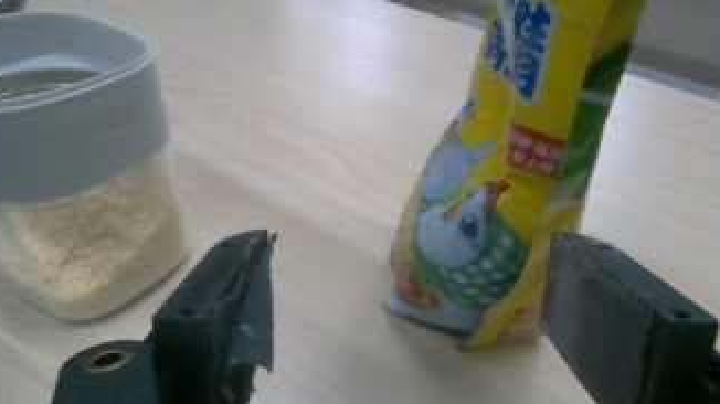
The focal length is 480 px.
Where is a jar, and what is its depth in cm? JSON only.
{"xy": [62, 175], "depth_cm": 15.7}
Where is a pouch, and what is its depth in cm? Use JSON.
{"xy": [515, 175], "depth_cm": 13.1}
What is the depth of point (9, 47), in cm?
18.4
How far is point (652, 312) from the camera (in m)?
0.069
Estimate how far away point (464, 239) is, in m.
0.159
